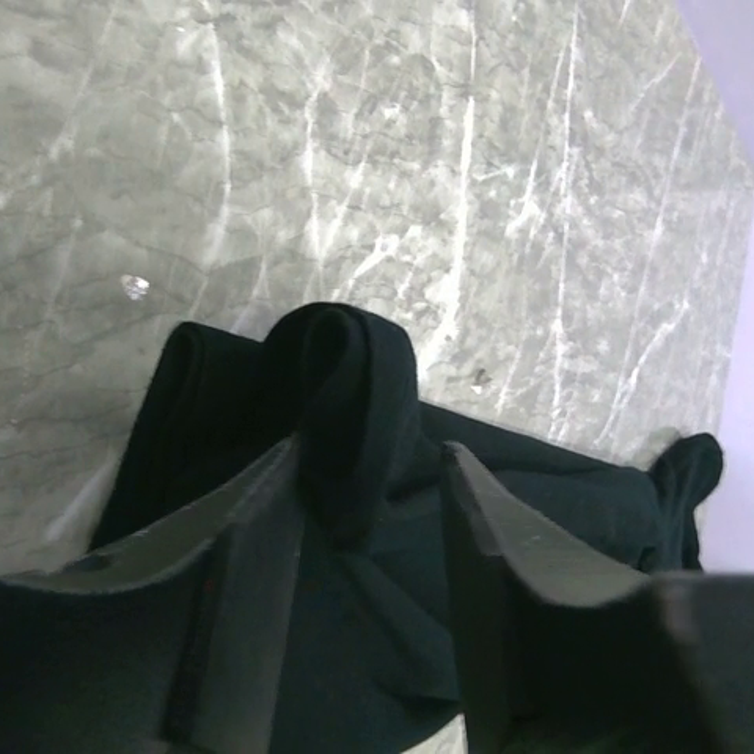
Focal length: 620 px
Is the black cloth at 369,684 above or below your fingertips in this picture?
below
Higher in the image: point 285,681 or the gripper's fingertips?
the gripper's fingertips
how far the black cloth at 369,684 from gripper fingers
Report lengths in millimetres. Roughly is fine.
128 millimetres
